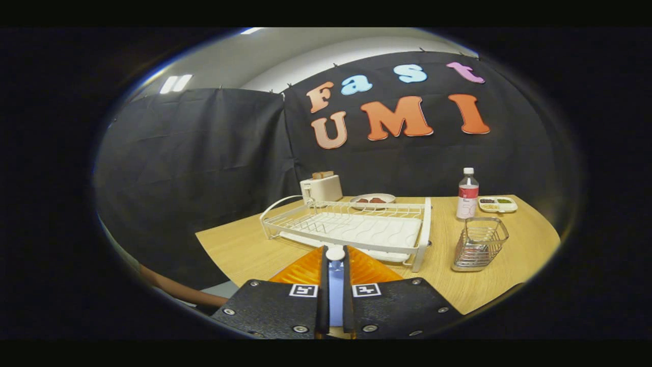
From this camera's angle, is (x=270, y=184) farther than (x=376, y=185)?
Yes

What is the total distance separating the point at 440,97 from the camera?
549 millimetres

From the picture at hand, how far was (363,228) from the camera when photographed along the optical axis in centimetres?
46.9

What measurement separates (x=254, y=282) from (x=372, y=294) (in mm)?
60

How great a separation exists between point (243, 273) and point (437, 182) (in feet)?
2.751

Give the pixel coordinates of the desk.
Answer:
(509, 270)

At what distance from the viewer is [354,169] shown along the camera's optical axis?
3.033 feet

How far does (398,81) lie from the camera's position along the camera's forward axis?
25.31 inches

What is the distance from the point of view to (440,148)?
0.635 m

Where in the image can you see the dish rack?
[426, 224]

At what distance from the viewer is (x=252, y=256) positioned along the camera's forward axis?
0.368 meters

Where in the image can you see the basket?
[480,244]

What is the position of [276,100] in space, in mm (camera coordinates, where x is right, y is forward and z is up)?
(-431, 1078, 810)

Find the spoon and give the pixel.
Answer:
(335, 279)

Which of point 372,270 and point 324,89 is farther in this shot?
point 324,89

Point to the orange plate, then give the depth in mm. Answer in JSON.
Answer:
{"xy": [301, 269], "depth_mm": 96}

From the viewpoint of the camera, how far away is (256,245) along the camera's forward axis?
0.432m

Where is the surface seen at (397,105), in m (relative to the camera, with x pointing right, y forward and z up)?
(0.332, 0.694, 0.493)

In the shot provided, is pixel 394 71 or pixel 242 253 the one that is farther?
pixel 394 71

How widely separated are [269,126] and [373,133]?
73.5cm

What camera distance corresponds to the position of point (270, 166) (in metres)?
1.114

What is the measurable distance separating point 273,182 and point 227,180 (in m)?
0.327
